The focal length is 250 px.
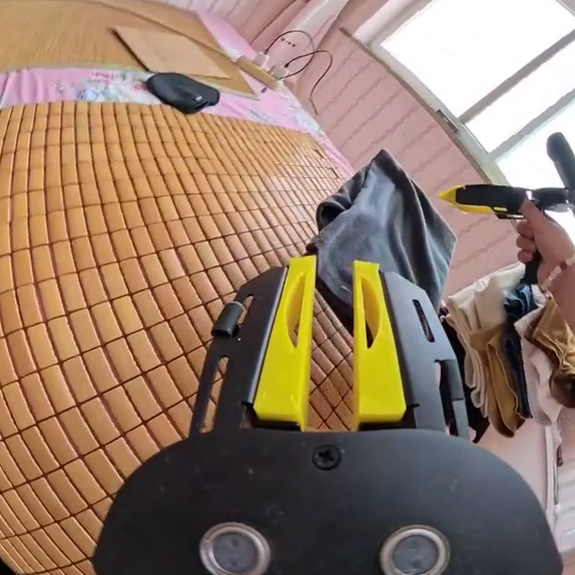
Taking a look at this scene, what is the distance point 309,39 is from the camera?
0.998m

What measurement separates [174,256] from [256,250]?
0.392 ft

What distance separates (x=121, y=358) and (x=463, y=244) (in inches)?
49.28

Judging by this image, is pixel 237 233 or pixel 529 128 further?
pixel 529 128

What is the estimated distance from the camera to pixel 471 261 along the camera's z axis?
965mm

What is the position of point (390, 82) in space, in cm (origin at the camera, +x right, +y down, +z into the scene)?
(47.1, -101.9, 92.2)

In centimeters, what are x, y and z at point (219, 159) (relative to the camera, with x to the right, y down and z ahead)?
(-12.6, -21.6, 40.2)

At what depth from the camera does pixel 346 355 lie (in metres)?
0.361

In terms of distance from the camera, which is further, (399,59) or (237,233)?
(399,59)

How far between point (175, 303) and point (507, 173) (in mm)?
1502

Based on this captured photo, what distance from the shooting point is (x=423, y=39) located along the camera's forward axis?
857 millimetres

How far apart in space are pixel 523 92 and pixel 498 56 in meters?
0.254

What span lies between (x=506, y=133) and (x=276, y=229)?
137.6 cm

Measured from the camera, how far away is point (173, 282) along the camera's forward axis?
0.269 metres

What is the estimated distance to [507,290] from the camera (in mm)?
299

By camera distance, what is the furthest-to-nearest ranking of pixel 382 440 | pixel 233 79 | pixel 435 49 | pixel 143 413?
1. pixel 435 49
2. pixel 233 79
3. pixel 143 413
4. pixel 382 440

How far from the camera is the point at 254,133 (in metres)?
0.507

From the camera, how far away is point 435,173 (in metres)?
0.965

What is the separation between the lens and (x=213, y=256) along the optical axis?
0.314 m

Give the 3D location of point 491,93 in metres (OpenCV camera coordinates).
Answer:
(1.024, -1.007, 0.766)

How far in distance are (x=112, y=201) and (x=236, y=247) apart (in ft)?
0.560

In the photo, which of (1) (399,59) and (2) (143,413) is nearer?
(2) (143,413)

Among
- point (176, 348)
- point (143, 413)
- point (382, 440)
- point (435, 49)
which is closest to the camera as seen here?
point (382, 440)
